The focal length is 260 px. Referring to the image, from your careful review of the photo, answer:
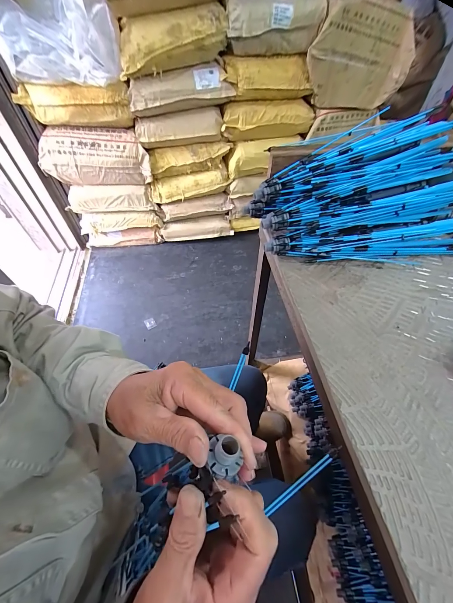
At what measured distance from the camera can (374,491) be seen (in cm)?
21.7

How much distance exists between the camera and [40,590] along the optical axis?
0.587 feet

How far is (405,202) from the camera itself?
376 millimetres

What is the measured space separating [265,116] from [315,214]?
3.433 feet

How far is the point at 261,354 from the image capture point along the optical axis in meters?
1.094

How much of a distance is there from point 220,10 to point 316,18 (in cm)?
34.6

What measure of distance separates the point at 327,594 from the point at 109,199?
1606mm

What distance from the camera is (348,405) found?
263 millimetres

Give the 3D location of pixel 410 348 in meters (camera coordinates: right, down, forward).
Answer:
(0.223, 0.057, 0.305)

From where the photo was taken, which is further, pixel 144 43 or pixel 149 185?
pixel 149 185

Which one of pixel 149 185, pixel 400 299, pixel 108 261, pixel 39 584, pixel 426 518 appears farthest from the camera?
pixel 108 261

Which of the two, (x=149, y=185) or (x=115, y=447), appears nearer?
(x=115, y=447)

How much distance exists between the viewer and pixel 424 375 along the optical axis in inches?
11.13

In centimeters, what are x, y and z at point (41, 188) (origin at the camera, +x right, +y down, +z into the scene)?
(-86.6, -52.7, 122.6)

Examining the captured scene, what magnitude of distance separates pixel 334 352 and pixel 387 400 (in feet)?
0.231

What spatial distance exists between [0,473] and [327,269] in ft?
1.339

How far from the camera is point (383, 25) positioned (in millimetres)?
985

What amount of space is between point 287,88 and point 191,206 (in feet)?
2.157

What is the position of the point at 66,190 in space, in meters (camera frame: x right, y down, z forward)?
(-0.763, -0.530, 1.250)

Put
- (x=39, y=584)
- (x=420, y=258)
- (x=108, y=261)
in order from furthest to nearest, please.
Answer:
(x=108, y=261) > (x=420, y=258) > (x=39, y=584)

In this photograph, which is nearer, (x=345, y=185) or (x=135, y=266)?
(x=345, y=185)

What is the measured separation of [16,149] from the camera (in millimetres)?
1098

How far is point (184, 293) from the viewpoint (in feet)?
4.369
